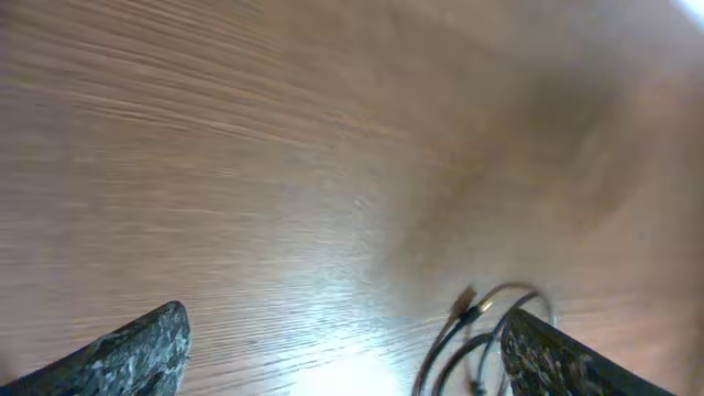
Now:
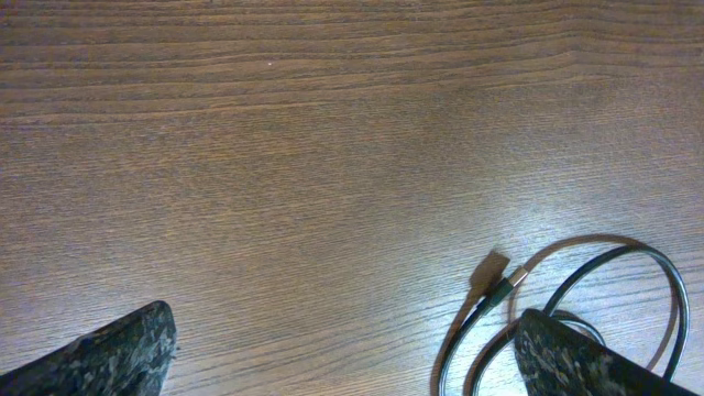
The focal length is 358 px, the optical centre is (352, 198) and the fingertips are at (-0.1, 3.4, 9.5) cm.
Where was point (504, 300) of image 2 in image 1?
[468, 323]
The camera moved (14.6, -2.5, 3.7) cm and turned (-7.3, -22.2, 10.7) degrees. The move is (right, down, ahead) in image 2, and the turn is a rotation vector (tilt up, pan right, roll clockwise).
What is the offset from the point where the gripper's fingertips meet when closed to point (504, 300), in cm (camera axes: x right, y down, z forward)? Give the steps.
In image 1: (468, 323)
Lens distortion: small
Without the rotation = (468, 323) rotated by (7.3, 22.2, -10.7) degrees = (669, 255)
Disparity in x = 669 - 504 = 165 px
Pixels from centre = 669 - 352 = 317 px
Depth = (focal length · move right - pixels from centre · move ahead) / disparity = (358 · 14.6 - 317 · 3.7) / 165 = (5226.8 - 1172.9) / 165 = 4053.9 / 165 = 24.6 cm
Right of the camera = (x - centre x) · depth / focal length = (504 - 352) · 24.6 / 358 = 10.4 cm
Down from the camera = (y - centre y) · depth / focal length = (300 - 198) · 24.6 / 358 = 7.0 cm
Offset = (right, down, depth) - fingertips = (10.4, 7.0, 24.6) - (-0.1, 3.4, 9.5) = (10.5, 3.6, 15.1) cm
Between the fingers? no
